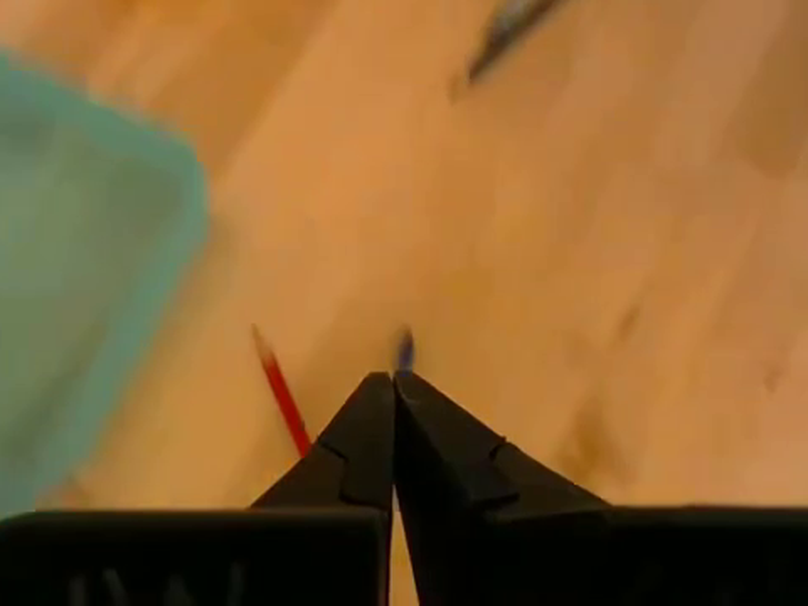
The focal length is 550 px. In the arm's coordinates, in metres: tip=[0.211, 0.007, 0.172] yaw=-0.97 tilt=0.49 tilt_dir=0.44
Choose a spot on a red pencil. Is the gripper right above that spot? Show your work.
Red pencil: at (283, 388)
Going straight down, the gripper lands at: (327, 391)
Offset right in the image ≈ -0.023 m
Offset up in the image ≈ 0.001 m
Image right, in the arm's axes = (cos(yaw), sin(yaw)) = (cos(-0.97), sin(-0.97)) = (0.565, -0.825)
Image up, in the arm's axes = (-sin(yaw), cos(yaw)) = (0.825, 0.565)
Move = offset right × image right + offset up × image up = -0.023 × (0.565, -0.825) + 0.001 × (0.825, 0.565) = (-0.012, 0.020) m
Goal = tip + move = (0.211, 0.007) + (-0.012, 0.020) = (0.199, 0.027) m
Length of the move = √((-0.012)² + 0.020²) = 0.023 m
Lined up (within 0.02 m)? 0.023 ≥ 0.02, so no
